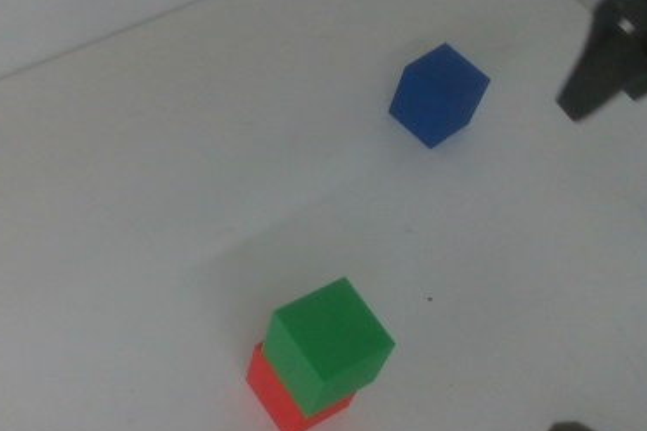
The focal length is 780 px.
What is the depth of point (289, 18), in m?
0.718
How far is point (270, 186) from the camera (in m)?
0.610
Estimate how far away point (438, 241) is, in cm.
60.1
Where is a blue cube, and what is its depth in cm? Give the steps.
Location: (443, 85)
Edge pixels: (408, 127), (468, 60)
Size in pixels = √((468 − 408)² + (127 − 60)²) = 90 px
True size ≈ 7.1 cm
Distance from the camera = focal length × true size / size in pixels = 780 × 7.1 / 90 = 61.5 cm
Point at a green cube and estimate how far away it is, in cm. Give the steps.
Location: (327, 340)
Edge pixels: (279, 375), (371, 314)
Size in pixels = √((371 − 279)² + (375 − 314)²) = 110 px
True size ≈ 6.6 cm
Distance from the camera = focal length × true size / size in pixels = 780 × 6.6 / 110 = 46.8 cm
